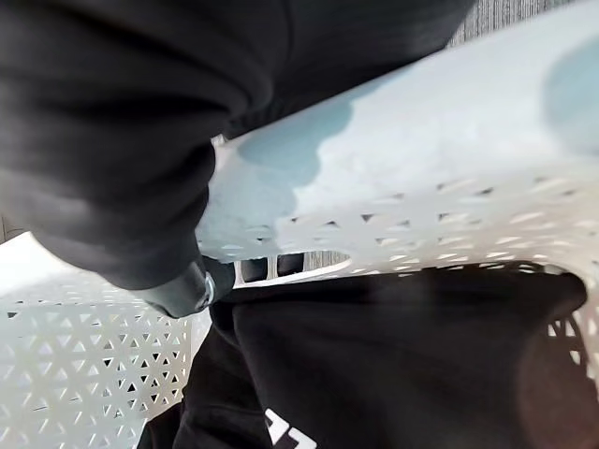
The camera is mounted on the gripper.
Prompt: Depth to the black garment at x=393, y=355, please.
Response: ~0.134 m.

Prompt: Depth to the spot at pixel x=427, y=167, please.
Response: ~0.055 m.

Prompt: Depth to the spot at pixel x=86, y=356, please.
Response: ~0.202 m.

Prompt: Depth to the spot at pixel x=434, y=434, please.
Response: ~0.120 m.

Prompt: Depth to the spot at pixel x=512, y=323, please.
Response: ~0.130 m.

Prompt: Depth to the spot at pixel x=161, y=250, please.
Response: ~0.061 m.

